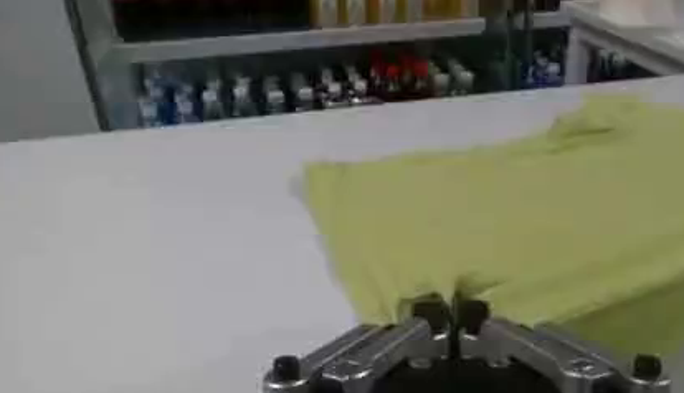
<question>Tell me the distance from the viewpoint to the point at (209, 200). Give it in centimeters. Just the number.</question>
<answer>49.1</answer>
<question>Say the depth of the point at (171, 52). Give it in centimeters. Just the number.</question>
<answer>127.2</answer>
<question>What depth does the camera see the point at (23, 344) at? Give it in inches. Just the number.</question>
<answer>14.0</answer>
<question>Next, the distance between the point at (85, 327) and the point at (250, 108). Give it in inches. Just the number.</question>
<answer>41.6</answer>
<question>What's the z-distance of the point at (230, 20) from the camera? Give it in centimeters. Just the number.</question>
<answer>130.9</answer>
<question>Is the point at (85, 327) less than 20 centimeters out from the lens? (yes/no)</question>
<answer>No.</answer>
